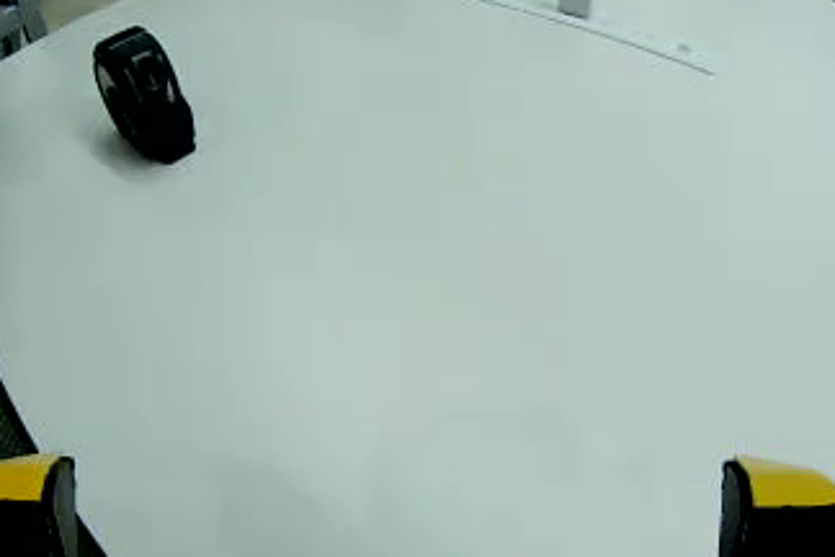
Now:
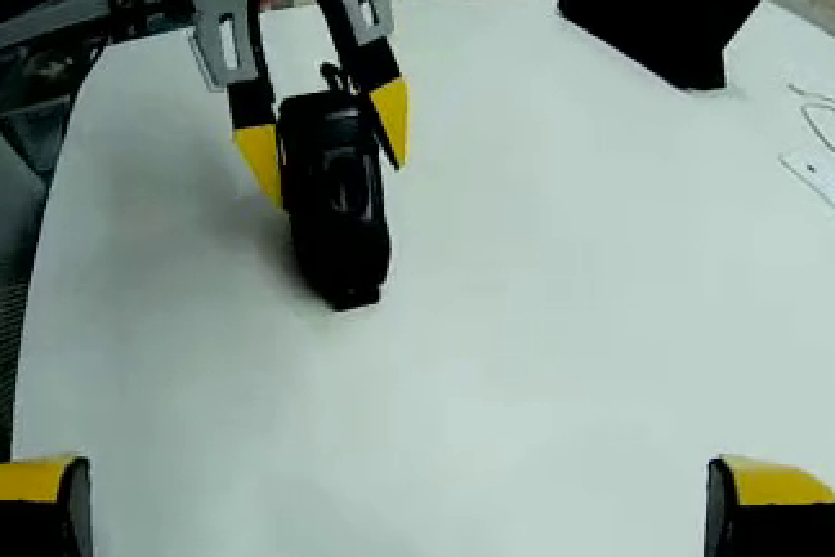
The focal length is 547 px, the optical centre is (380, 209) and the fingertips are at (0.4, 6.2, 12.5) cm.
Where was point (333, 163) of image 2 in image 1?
[140, 62]
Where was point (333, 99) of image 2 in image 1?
[132, 40]
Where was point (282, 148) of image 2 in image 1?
[103, 75]
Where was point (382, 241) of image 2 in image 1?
[187, 113]
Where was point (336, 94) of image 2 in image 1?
[133, 38]
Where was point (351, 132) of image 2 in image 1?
[146, 44]
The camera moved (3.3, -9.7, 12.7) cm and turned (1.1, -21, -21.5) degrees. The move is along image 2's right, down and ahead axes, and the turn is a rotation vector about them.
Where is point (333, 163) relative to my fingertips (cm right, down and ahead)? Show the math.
Match in image 1: (140, 62)
Lens distortion: too large to triangulate
Depth by eye: about 24.9 cm
Right of the camera = (x - centre x) * depth / focal length = (333 - 380) * 24.9 / 547 = -2.1 cm
Down from the camera = (y - centre y) * depth / focal length = (163 - 209) * 24.9 / 547 = -2.1 cm
Offset = (right, down, depth) - fingertips = (-2.1, -2.1, 24.9) - (0.4, 6.2, 12.5) = (-2.5, -8.3, 12.4) cm
If I closed now, would that point be between the fingertips? no
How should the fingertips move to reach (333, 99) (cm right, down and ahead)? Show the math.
Match in image 1: (132, 40)
Lens distortion: too large to triangulate
Depth by eye: about 26.1 cm
Right of the camera: about -2.3 cm
Down from the camera: about -5.4 cm
Offset = (right, down, depth) - fingertips = (-2.3, -5.4, 26.1) - (0.4, 6.2, 12.5) = (-2.7, -11.6, 13.6) cm
If I closed now, would that point be between the fingertips? no
